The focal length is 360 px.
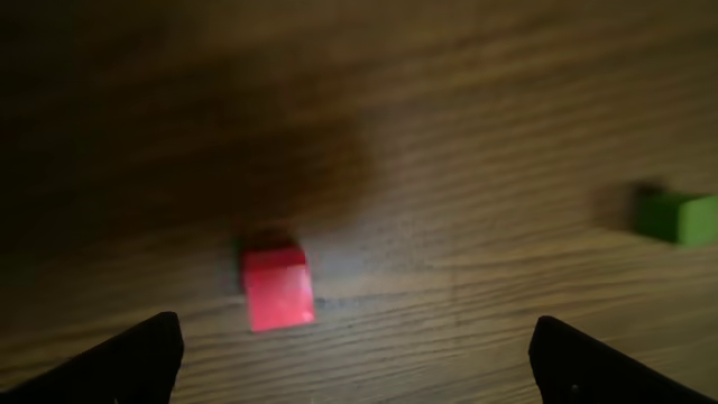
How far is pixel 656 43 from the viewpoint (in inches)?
8.24

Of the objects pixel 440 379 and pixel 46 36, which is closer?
pixel 46 36

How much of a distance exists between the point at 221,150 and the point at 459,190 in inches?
4.74

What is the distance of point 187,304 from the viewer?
16.8 centimetres

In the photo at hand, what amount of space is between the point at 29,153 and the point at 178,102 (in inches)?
2.37

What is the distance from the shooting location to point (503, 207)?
7.92 inches

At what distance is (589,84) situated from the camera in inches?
8.03

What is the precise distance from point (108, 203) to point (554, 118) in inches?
8.92

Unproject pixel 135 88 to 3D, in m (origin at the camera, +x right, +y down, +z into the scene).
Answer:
(-0.090, -0.047, 0.149)

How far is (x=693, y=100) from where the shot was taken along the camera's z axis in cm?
22.3

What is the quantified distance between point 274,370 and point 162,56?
0.152 meters

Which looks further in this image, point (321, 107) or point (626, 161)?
point (626, 161)

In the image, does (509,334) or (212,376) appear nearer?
(212,376)

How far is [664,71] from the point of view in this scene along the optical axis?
214 millimetres

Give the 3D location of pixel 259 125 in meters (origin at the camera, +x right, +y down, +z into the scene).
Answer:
(-0.041, -0.035, 0.162)

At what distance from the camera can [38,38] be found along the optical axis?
13.9 cm

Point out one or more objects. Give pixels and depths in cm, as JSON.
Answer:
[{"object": "pink cube", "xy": [276, 293], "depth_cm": 14.8}, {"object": "green cube", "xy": [677, 217], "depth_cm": 19.9}]

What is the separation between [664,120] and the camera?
0.722 ft
